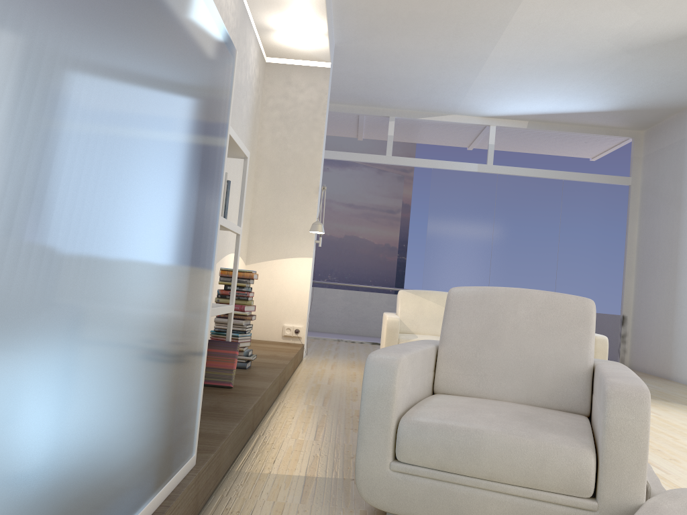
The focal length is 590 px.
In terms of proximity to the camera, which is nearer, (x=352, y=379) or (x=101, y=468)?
(x=101, y=468)

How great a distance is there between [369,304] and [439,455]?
26.5ft

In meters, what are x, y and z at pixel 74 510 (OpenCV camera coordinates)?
(-0.48, 0.45, 1.07)

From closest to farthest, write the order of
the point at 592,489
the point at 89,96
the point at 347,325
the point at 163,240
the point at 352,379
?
the point at 89,96 → the point at 163,240 → the point at 592,489 → the point at 352,379 → the point at 347,325

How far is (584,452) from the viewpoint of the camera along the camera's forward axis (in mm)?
1837

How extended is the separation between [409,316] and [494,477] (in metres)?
4.44

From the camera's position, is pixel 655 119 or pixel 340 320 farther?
pixel 340 320

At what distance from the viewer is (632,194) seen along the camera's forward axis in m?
8.97

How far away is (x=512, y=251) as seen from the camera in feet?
29.4

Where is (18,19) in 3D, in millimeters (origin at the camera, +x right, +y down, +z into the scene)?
(-417, -306, 763)

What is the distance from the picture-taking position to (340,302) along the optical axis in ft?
33.0

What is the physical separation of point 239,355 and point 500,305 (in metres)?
2.22

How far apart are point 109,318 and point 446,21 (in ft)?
18.7

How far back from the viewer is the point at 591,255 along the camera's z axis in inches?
353

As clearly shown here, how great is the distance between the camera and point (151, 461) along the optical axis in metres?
1.49

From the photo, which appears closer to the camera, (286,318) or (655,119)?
(286,318)

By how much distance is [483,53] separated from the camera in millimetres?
6726

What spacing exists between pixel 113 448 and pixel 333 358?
5.52 m

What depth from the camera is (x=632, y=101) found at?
7812 mm

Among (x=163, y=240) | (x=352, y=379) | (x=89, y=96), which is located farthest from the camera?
(x=352, y=379)

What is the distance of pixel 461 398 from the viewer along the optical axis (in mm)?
2402

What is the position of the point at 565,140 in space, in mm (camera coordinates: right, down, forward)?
(3586, -1888, 9593)

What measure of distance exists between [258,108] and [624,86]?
449 centimetres
